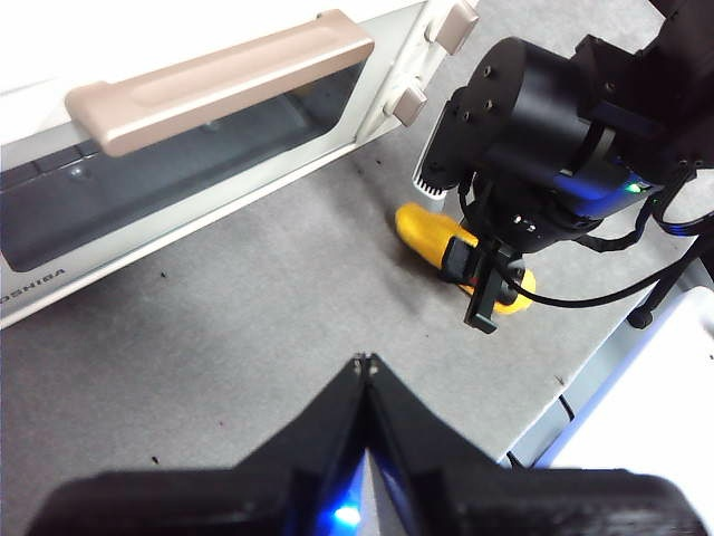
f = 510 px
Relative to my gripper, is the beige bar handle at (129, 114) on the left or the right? left
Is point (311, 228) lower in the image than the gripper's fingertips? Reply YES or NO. NO
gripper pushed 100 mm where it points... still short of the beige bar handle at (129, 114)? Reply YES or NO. NO
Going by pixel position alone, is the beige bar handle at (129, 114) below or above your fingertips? above
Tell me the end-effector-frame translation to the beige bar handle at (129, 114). 84 mm to the left / 59 mm up / 83 mm forward
